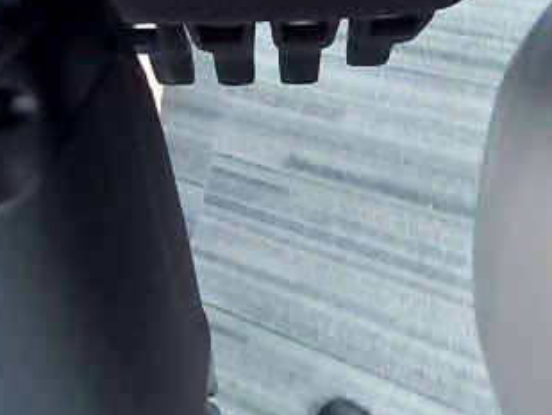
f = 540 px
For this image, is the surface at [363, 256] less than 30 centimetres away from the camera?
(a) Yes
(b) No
(b) No
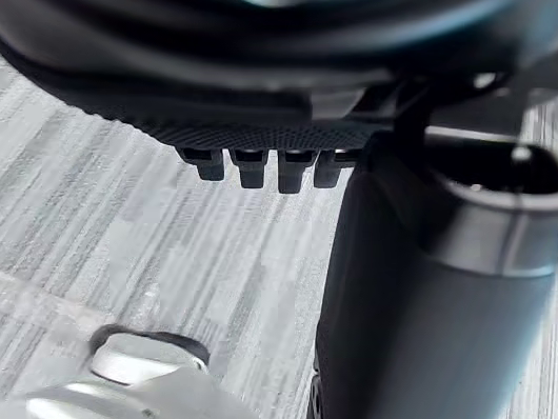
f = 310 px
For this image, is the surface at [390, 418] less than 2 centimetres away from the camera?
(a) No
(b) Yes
(a) No
